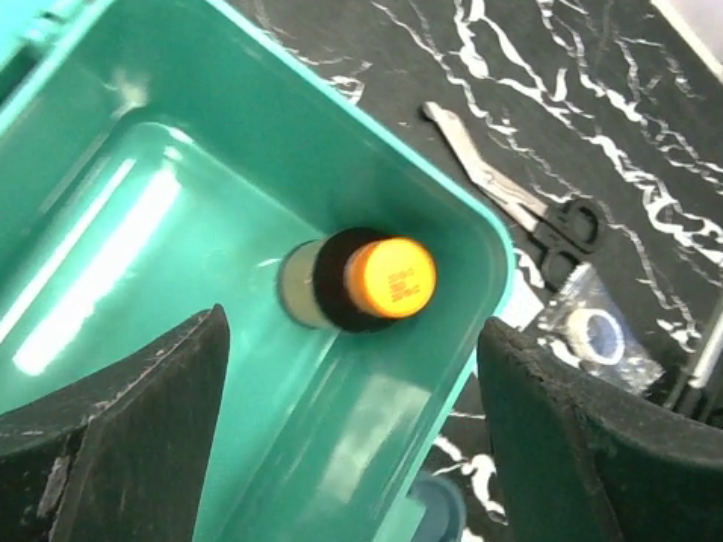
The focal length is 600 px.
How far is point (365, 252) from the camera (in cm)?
21.8
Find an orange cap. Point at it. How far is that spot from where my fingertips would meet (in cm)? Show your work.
Where the fingertips would meet: pixel (349, 326), depth ≈ 14.9 cm
Orange cap: pixel (389, 277), depth ≈ 21.4 cm
Forward = object depth − fingertip depth = 21.4 − 14.9 = 6.5 cm
Right of the fingertips ≈ 1.4 cm
Down from the fingertips ≈ -0.9 cm
Straight-line distance = √(forward² + right² + down²) = √(6.5² + 1.4² + (-0.9)²) = 6.7 cm
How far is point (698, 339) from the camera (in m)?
0.404
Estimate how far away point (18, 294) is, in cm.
25.5
